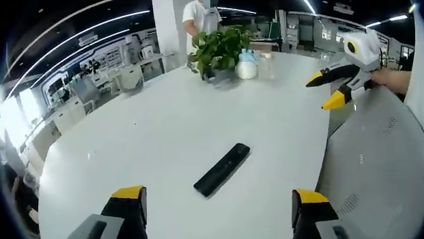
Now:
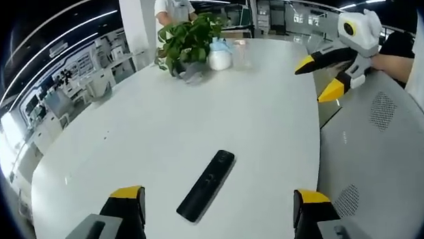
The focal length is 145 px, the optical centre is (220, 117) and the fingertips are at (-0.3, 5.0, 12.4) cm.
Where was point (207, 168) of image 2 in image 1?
[225, 155]
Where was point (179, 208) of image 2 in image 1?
[196, 184]
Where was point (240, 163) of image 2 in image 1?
[254, 156]
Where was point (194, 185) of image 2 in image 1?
[212, 168]
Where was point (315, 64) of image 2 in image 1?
[323, 78]
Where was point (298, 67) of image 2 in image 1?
[309, 80]
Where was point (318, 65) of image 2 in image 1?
[326, 79]
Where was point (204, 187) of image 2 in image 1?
[221, 170]
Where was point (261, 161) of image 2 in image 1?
[271, 157]
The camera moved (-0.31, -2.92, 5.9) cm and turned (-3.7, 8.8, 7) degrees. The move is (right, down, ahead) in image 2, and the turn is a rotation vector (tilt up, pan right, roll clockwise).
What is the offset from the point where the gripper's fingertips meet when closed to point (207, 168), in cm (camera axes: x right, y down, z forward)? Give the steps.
In image 1: (225, 155)
Lens distortion: small
With the camera's turn undone = (225, 155) rotated by (3.7, -8.8, -7) degrees = (207, 146)
Parallax in y = 146 - 168 = -22 px
Pixels from centre = 146 - 117 = 29 px
Depth = (focal length * move down - pixels from centre * move ahead) / parallax = (145 * (-2.92) - 29 * 5.9) / (-22) = (-423.4 - 171.1) / (-22) = -594.5 / (-22) = 27.0 cm
Right of the camera ≈ -2.7 cm
Down from the camera ≈ 9.8 cm
From the fingertips = (right, down, depth) - fingertips = (-2.7, 9.8, 27.0) - (-0.3, 5.0, 12.4) = (-2.4, 4.8, 14.6) cm
Between the fingers? no
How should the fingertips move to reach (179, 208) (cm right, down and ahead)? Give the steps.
In image 1: (196, 184)
Lens distortion: too large to triangulate
Depth by eye ≈ 20.0 cm
Right of the camera ≈ -7.0 cm
Down from the camera ≈ 15.1 cm
From the fingertips = (right, down, depth) - fingertips = (-7.0, 15.1, 20.0) - (-0.3, 5.0, 12.4) = (-6.7, 10.1, 7.6) cm
Between the fingers? no
